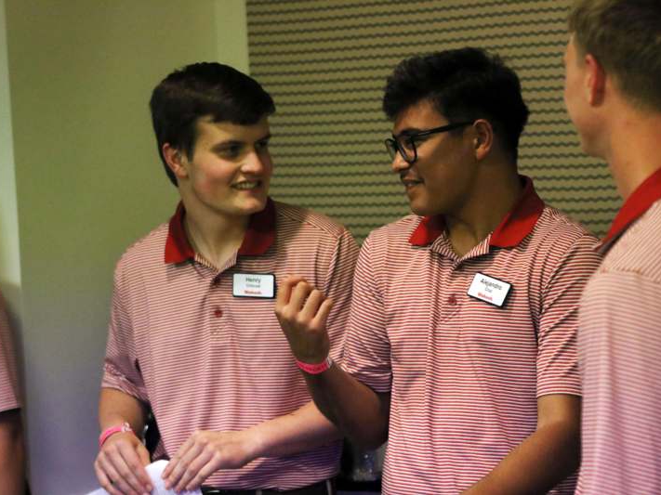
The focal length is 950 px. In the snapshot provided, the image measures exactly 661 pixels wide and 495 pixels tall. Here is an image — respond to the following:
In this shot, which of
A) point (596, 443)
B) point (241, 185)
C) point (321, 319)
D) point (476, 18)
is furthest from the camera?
point (476, 18)

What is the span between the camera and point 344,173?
354 centimetres

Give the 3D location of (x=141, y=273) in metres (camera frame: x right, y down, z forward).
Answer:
(-0.58, 0.08, 2.91)

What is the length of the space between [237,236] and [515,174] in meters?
0.88

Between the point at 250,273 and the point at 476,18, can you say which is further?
the point at 476,18

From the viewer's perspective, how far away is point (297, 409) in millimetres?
2717

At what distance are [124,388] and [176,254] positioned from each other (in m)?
0.48

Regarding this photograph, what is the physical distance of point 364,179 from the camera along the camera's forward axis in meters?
3.51

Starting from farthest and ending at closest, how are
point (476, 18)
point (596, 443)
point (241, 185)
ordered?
point (476, 18) → point (241, 185) → point (596, 443)

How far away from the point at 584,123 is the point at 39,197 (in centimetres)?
200

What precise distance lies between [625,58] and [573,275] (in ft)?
2.31

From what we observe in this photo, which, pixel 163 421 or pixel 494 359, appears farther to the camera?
pixel 163 421

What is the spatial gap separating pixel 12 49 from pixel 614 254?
2.18 m

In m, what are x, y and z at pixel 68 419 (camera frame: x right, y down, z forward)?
(-0.88, 0.58, 3.18)

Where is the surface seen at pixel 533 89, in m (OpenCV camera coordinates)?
(0.69, -0.54, 3.22)

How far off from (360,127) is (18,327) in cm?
140

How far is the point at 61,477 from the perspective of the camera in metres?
3.15

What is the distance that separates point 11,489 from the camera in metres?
2.88

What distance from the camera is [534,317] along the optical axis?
7.17 feet

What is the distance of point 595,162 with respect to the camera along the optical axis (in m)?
3.17

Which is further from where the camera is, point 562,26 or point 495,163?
point 562,26

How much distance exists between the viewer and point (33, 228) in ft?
10.0

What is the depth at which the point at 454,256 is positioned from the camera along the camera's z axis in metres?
2.35
